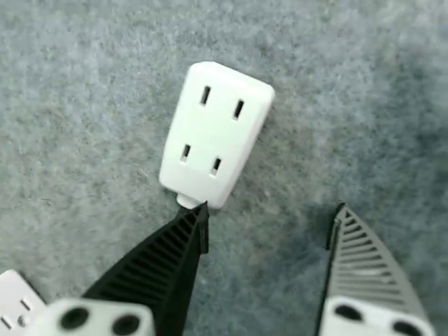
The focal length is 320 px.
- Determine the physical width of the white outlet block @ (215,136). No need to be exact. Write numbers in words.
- three centimetres
